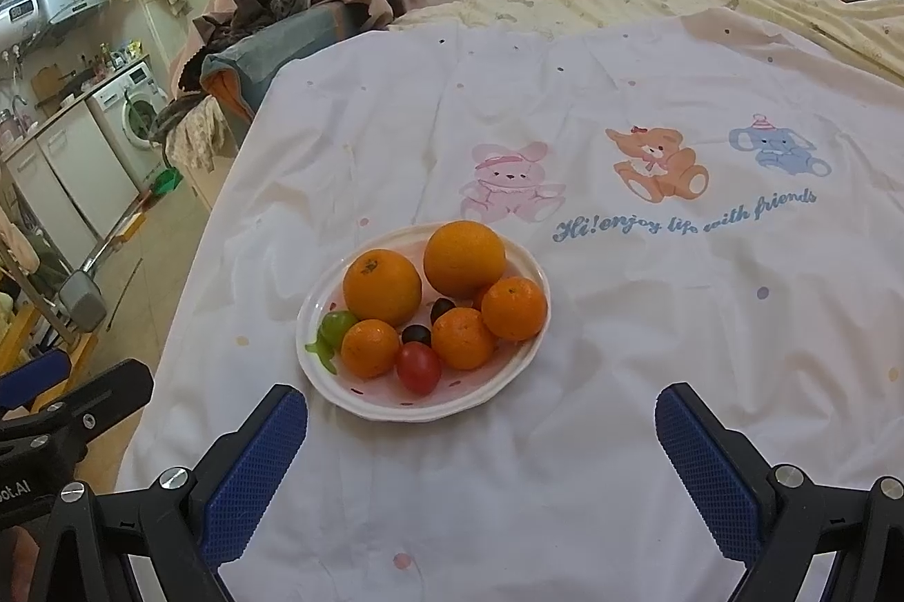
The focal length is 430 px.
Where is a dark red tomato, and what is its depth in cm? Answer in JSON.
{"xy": [419, 367], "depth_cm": 27.7}
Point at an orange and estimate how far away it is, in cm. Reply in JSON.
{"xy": [380, 283], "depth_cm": 30.9}
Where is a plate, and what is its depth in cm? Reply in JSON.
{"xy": [380, 398], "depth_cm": 27.8}
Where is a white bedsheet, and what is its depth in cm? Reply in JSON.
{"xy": [533, 509], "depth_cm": 20.9}
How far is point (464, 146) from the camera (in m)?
0.50
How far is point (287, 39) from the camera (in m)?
0.59
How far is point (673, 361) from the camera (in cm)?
25.4
